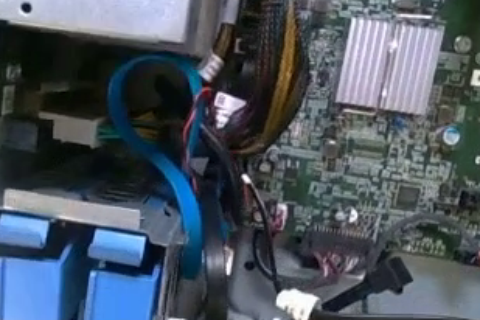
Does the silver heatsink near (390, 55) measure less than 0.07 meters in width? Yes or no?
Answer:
Yes
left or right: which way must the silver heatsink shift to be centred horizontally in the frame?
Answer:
left
